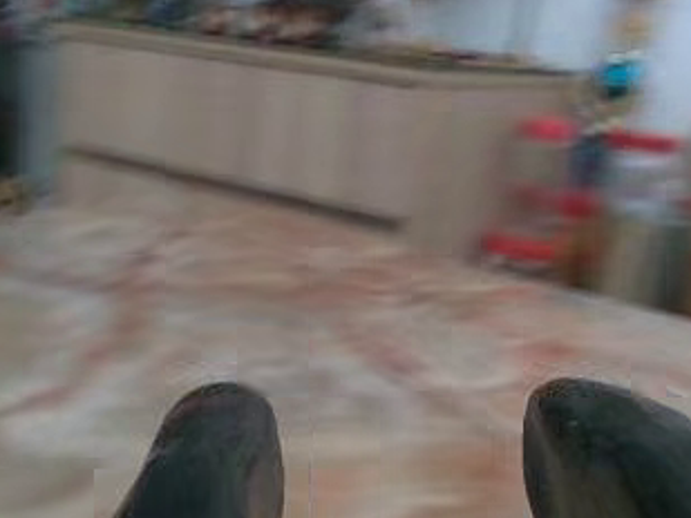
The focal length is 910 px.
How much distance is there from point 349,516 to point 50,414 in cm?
16.9

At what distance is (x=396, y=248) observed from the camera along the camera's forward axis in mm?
879

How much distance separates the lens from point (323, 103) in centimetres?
105.6

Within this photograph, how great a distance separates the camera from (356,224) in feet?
3.474

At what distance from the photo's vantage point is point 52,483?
38.9 cm

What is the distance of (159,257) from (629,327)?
1.353 ft

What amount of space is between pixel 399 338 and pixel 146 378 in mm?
202

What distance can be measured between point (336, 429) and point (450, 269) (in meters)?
0.403

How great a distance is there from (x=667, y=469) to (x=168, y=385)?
0.453 meters

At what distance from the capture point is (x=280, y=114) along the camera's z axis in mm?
1088

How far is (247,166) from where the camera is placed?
112.8 cm

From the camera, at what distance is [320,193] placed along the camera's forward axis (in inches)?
42.42

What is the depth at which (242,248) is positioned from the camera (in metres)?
0.839

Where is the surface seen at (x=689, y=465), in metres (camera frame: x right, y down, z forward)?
(0.029, 0.017, 0.075)

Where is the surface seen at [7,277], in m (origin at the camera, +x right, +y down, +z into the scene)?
(-0.269, 0.014, 0.699)

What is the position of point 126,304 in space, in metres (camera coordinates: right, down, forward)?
(-0.161, 0.033, 0.644)

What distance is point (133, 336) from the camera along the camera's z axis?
1.884ft
